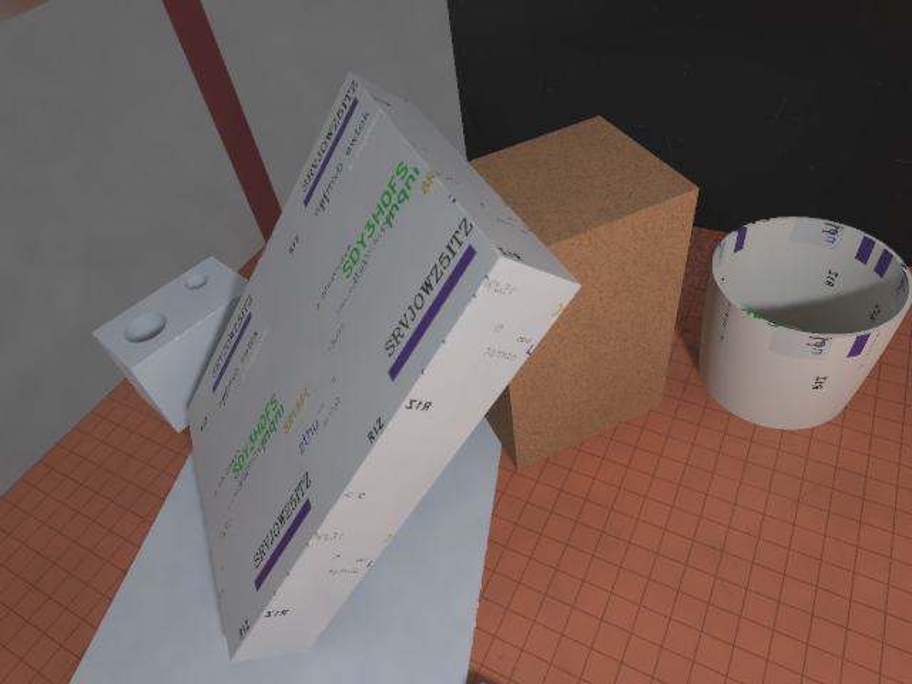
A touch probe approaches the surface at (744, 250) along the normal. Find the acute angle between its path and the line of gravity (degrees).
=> 89 degrees
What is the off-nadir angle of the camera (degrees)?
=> 44 degrees
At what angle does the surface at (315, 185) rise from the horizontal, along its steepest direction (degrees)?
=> 48 degrees
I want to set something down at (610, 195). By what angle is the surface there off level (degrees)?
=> 0 degrees
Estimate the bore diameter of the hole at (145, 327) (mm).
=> 27 mm
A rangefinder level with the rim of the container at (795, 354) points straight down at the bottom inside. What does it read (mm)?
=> 81 mm
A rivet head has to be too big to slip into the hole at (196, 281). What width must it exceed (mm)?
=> 16 mm
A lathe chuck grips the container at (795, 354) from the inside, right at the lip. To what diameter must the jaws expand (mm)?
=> 94 mm
